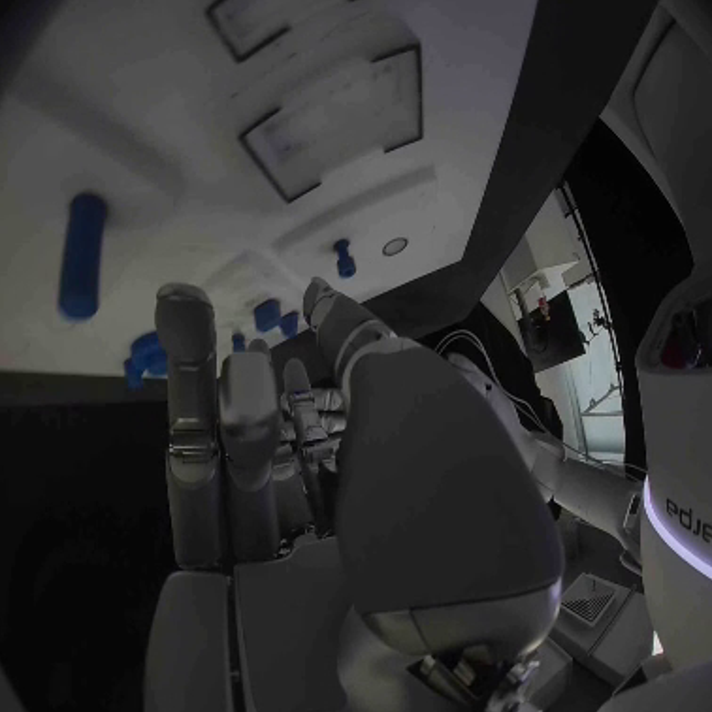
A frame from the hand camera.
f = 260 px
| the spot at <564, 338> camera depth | 1.349 metres |
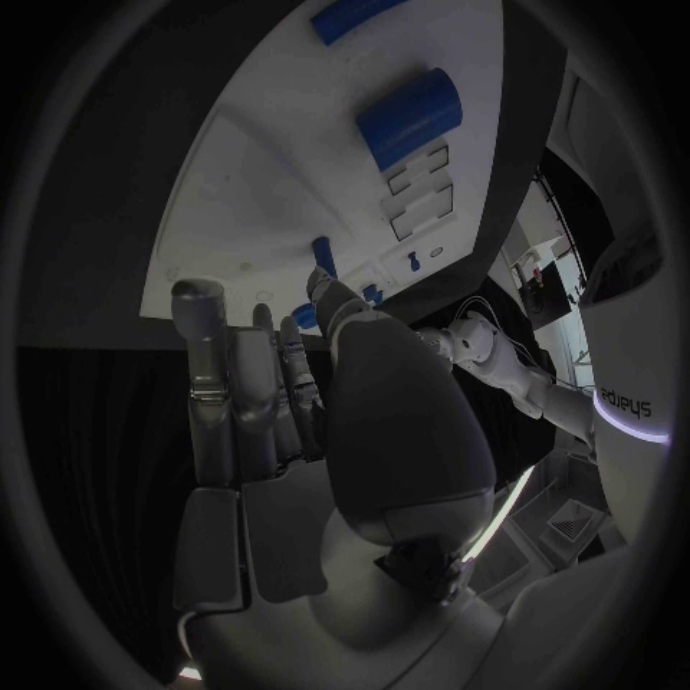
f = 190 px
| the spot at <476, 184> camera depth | 0.152 metres |
